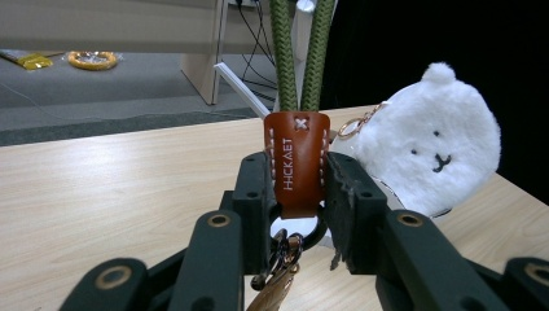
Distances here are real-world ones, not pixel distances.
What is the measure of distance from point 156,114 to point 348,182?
1636 millimetres

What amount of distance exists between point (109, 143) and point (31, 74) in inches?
69.82

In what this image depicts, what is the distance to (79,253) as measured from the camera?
22.9 cm

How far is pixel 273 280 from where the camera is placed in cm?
9.0

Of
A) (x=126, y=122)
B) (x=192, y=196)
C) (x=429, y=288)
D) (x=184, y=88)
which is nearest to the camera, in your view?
(x=429, y=288)

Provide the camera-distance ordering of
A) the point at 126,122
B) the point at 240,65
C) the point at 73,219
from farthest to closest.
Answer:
1. the point at 240,65
2. the point at 126,122
3. the point at 73,219

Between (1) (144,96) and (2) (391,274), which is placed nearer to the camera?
(2) (391,274)

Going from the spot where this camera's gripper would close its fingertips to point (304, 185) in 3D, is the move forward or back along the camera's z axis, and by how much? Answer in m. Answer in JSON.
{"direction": "back", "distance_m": 0.023}

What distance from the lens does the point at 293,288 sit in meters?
0.246

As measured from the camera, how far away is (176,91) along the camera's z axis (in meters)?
1.808

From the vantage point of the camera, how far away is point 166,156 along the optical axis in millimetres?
345

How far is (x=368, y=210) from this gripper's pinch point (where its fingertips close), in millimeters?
45

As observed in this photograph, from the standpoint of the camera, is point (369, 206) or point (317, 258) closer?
point (369, 206)

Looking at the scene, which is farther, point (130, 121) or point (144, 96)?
point (144, 96)

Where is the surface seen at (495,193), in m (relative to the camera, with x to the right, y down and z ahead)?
(0.351, 0.060, 0.444)

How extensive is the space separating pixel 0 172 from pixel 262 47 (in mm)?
1552

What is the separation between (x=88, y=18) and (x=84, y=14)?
0.019 m

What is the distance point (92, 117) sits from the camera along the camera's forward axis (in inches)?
55.44

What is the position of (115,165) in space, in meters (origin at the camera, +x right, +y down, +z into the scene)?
(-0.179, 0.011, 0.315)

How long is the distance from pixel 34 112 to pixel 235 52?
1.037 metres

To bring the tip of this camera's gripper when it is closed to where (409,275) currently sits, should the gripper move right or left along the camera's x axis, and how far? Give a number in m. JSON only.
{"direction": "right", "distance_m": 0.017}

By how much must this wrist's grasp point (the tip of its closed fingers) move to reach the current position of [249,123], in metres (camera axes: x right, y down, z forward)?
(-0.050, -0.059, 0.337)

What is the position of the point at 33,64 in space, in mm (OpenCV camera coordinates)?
(-1427, -541, 1648)

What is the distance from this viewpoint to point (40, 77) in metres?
1.584

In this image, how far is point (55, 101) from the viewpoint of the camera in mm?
1438

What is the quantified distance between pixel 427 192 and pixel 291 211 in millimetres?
219

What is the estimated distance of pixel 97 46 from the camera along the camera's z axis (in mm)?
1278
